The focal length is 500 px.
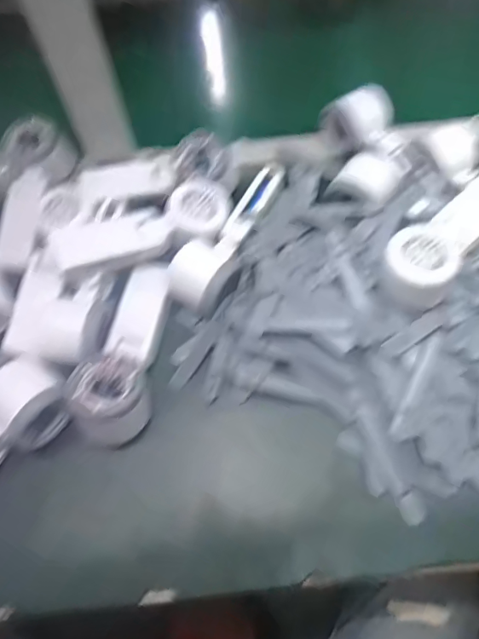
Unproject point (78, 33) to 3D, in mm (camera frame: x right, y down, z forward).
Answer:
(-135, -241, 404)

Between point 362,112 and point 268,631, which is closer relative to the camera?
point 362,112

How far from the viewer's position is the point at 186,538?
0.41m

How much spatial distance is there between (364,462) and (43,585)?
0.29 meters

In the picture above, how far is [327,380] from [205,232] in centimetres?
17.5

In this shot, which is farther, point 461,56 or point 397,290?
point 461,56

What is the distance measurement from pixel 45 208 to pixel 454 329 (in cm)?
38.9

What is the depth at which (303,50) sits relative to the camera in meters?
1.29

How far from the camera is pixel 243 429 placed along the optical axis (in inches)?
17.07

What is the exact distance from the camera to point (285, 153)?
53.6 cm

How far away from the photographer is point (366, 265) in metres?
0.45

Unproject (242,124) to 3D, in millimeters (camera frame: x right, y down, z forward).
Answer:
(9, -550, 1367)

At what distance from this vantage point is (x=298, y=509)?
0.41 m

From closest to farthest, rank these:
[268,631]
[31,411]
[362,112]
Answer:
[31,411] < [362,112] < [268,631]

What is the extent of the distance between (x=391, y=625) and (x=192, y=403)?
33.1cm

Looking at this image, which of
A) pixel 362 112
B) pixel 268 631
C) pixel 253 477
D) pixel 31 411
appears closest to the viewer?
pixel 31 411

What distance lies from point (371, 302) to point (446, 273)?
0.220 ft

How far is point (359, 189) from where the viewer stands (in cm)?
47.2

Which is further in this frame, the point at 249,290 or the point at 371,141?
the point at 371,141

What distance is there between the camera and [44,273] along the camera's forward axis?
448 mm

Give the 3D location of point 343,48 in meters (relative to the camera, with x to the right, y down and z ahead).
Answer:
(0.281, -0.728, 1.290)

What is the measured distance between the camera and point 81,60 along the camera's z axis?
1.388ft

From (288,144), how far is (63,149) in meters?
0.24
